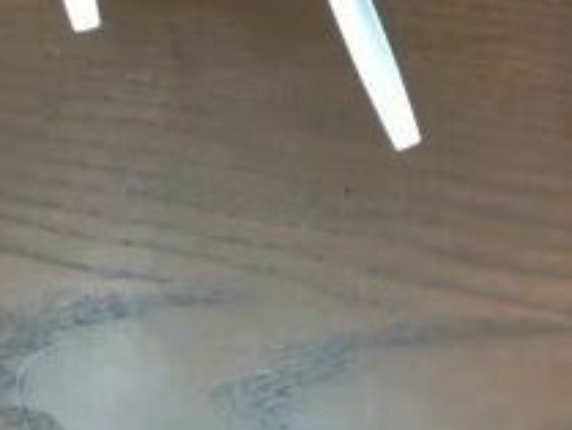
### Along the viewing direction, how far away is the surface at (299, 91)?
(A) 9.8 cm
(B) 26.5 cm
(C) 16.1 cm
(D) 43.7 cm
(B) 26.5 cm

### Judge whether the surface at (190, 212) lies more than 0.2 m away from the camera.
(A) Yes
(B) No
(A) Yes

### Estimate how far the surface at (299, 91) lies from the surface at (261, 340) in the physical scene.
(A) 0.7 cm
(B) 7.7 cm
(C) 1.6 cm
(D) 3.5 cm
(B) 7.7 cm

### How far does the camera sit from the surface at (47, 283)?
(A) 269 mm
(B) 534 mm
(A) 269 mm

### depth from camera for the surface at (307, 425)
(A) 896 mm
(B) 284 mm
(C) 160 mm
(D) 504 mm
(B) 284 mm

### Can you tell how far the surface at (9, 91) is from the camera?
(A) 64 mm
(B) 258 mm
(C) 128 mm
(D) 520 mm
(B) 258 mm

